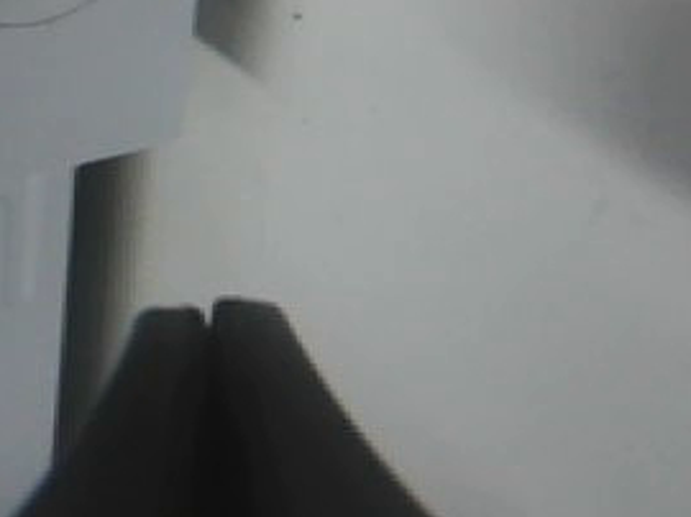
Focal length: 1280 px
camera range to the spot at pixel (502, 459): 19.5 cm
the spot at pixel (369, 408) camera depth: 22.0 cm
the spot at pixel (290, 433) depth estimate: 9.4 cm
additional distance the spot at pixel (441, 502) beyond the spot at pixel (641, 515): 3.4 cm
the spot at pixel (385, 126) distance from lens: 19.5 cm
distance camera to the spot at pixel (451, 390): 20.1 cm
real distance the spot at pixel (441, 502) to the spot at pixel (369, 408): 1.9 cm
